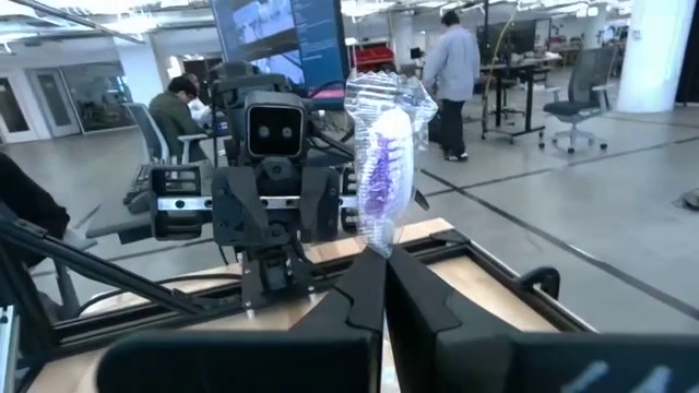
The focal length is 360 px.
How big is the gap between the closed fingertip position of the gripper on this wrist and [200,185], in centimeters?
20.5

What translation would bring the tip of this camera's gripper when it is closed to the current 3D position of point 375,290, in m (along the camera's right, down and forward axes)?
(-0.005, 0.001, -0.035)

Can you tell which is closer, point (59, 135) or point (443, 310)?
point (443, 310)

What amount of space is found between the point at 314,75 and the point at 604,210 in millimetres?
2723

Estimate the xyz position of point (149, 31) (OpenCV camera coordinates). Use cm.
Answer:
(-266.3, -221.1, 466.7)

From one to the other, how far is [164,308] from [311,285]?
0.830 ft

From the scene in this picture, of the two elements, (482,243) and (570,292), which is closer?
(570,292)

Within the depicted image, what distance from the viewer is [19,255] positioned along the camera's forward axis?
0.483 meters

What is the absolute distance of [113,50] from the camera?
466.8cm

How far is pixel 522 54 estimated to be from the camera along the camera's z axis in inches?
177.56

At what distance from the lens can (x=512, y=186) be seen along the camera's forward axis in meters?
3.365

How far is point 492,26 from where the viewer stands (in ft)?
14.575

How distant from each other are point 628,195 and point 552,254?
1.263 meters

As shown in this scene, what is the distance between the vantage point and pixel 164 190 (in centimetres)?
26.0

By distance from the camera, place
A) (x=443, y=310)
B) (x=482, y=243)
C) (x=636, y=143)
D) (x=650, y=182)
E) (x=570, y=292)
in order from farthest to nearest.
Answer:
(x=636, y=143) > (x=650, y=182) > (x=482, y=243) > (x=570, y=292) > (x=443, y=310)

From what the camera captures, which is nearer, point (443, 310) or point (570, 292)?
point (443, 310)

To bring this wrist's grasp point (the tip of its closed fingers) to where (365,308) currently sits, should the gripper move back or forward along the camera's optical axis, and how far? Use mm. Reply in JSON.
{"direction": "back", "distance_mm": 43}

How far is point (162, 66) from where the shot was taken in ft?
15.681

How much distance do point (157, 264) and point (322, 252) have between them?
2.292 meters

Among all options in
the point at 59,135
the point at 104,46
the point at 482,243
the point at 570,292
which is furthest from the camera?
the point at 59,135

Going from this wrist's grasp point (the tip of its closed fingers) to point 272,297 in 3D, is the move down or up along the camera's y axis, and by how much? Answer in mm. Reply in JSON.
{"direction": "down", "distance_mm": 151}

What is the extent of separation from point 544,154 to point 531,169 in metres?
0.598

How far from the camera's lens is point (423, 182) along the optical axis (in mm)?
3715

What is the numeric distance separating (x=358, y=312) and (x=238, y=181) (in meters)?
0.203

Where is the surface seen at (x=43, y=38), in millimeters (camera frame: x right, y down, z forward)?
(-3912, -2027, 4491)

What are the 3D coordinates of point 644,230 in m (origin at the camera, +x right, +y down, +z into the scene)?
(1.984, 0.224, 2.360)

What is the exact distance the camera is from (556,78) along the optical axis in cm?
520.1
